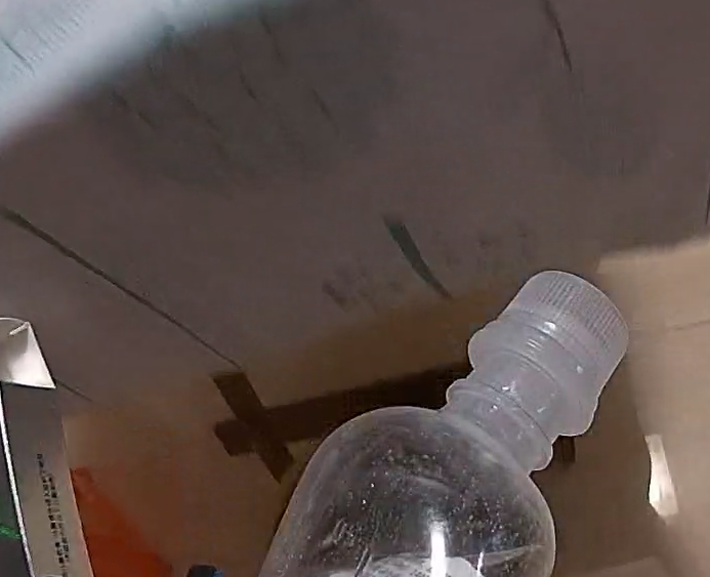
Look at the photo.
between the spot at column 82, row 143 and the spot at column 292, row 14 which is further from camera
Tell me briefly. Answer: Probably the spot at column 82, row 143.
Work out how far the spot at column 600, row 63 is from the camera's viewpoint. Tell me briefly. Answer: Approximately 15.7 centimeters.
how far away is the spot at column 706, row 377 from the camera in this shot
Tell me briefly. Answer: 68.3 centimeters from the camera.
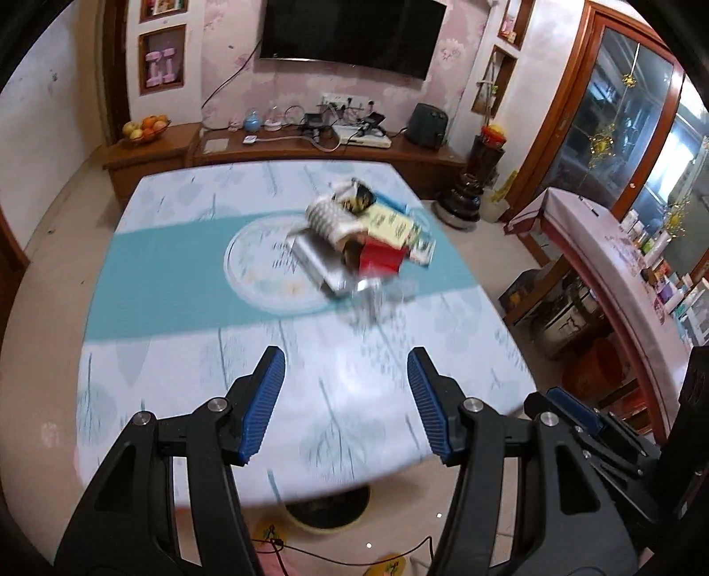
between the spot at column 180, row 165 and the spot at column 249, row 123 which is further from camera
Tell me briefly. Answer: Probably the spot at column 249, row 123.
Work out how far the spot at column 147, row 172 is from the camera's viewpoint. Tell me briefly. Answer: Approximately 99.6 centimeters.
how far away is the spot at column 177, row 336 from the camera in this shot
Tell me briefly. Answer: 28.9 centimeters from the camera.
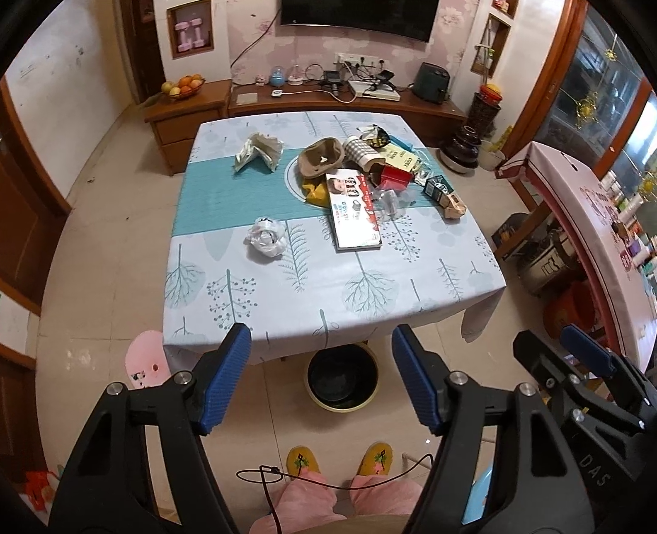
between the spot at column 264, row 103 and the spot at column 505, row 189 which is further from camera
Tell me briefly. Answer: Probably the spot at column 505, row 189.
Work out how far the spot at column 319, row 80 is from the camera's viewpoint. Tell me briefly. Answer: Approximately 155.4 centimeters.
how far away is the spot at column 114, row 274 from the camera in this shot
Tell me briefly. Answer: 103.9 centimeters from the camera.
